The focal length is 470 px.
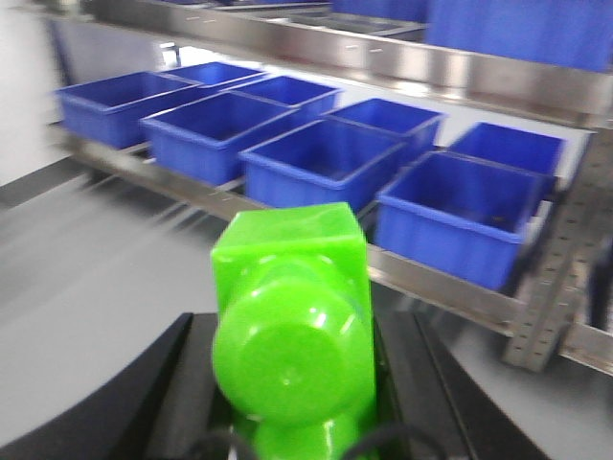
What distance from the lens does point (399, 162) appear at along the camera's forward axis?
163.2cm

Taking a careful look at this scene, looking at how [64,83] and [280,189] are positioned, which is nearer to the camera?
[280,189]

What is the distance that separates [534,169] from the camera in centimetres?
166.4

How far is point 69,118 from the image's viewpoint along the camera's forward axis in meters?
1.89

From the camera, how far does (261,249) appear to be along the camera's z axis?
104mm

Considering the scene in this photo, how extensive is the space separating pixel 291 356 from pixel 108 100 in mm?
2170

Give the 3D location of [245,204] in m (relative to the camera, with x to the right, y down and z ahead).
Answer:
(-0.158, -0.015, 1.508)

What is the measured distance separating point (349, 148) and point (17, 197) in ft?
5.16

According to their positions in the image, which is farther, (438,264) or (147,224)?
(147,224)

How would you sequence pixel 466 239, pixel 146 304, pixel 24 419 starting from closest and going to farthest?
pixel 466 239 < pixel 24 419 < pixel 146 304

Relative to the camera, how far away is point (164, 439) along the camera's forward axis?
3.23 inches

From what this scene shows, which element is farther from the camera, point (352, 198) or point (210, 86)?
point (210, 86)

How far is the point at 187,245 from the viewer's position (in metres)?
1.95

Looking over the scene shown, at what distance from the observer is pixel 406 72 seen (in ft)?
3.07

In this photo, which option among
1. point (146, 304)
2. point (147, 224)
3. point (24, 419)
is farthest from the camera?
point (147, 224)

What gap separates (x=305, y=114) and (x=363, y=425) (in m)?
1.83

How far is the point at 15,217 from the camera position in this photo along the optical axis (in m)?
2.14

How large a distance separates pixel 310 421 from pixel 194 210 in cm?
211.2

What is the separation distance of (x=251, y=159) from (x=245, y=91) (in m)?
0.72

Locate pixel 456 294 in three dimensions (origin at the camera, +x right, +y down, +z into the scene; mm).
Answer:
(387, 205, 1139)

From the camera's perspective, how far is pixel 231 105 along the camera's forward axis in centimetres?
200.7

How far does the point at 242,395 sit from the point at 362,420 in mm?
26

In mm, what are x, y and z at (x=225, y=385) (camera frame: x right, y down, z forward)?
(-13, 34, 92)
